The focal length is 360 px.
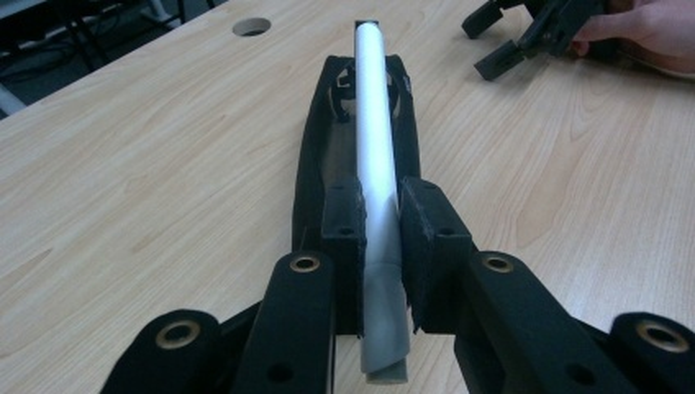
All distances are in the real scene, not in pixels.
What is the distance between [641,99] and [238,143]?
378 millimetres

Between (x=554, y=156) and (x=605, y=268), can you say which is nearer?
(x=605, y=268)

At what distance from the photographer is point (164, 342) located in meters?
0.057

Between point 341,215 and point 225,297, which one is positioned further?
point 225,297

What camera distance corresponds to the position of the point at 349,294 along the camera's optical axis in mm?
80

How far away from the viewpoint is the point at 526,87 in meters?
0.350

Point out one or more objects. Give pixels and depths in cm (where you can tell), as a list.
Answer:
- black cloth case [317,164]: 21.2 cm
- white plastic tube [372,138]

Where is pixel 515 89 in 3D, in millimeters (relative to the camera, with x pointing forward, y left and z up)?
(348, -167, 105)

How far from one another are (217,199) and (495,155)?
23.1 cm

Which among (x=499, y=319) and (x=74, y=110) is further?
(x=74, y=110)

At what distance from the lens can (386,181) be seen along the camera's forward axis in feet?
0.389

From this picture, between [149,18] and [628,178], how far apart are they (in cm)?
193.6

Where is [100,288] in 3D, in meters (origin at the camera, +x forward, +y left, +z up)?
(0.239, 0.167, -0.062)

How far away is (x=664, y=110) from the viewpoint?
1.049ft

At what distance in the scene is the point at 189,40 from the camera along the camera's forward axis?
0.436 m

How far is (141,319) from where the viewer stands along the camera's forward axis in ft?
0.738

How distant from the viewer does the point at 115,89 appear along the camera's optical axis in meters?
0.381

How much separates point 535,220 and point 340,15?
35.2cm
